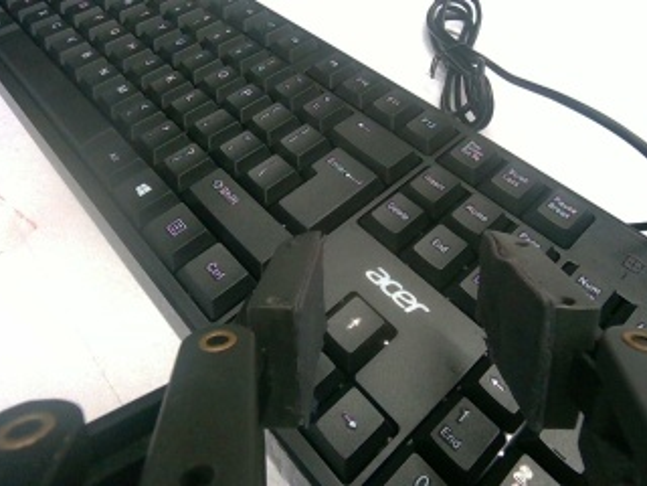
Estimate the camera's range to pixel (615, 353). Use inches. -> 2.4 inches
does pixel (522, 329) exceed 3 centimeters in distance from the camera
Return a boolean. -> true
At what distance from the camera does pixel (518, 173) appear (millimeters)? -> 152 millimeters
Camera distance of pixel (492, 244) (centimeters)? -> 8.9 centimeters
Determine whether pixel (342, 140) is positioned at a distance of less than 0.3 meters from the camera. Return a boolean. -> true
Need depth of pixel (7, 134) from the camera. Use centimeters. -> 22.0 centimeters
